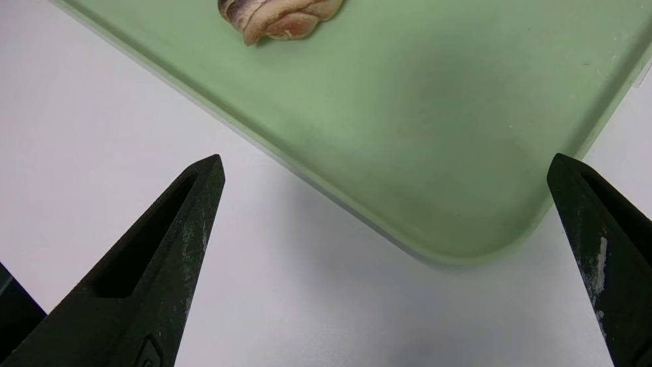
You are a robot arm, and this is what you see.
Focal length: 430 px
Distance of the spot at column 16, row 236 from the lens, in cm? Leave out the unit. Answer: 25.6
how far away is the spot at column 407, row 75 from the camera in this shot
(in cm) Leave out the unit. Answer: 20.3
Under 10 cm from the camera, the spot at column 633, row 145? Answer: no
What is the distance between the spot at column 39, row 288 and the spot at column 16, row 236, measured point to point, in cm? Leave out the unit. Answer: 3.7
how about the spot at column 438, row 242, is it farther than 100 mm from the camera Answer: yes
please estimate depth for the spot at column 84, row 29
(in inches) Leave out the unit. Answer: 10.8
